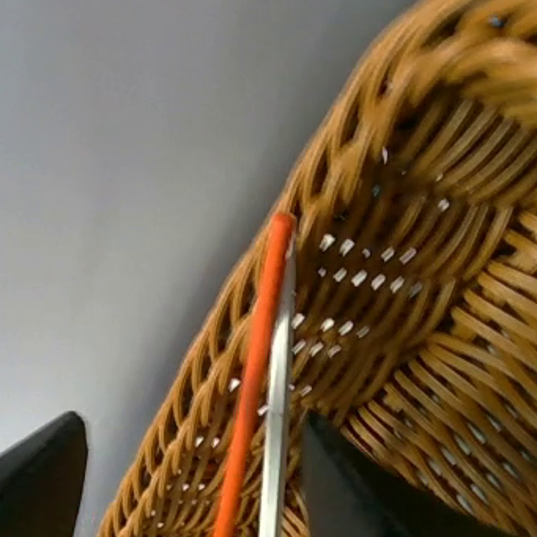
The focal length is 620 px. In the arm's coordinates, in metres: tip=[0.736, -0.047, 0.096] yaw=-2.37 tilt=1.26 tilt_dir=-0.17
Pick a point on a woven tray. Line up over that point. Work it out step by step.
Woven tray: pixel (506, 192)
Where the gripper would land: (275, 424)
Error right in the picture ≈ 0.048 m
Error up in the picture ≈ 0.054 m
Picture right, in the arm's axes = (cos(yaw), sin(yaw)) = (cos(-2.37), sin(-2.37)) = (-0.717, -0.697)
Picture up, in the arm's axes = (-sin(yaw), cos(yaw)) = (0.697, -0.717)
Move = error right × picture right + error up × picture up = 0.048 × (-0.717, -0.697) + 0.054 × (0.697, -0.717) = (0.003, -0.072) m
New position = tip + move = (0.736, -0.047) + (0.003, -0.072) = (0.739, -0.119) m
Distance to move = √(0.003² + (-0.072)²) = 0.072 m
Lined up already (within 0.02 m)? 0.072 ≥ 0.02, so no
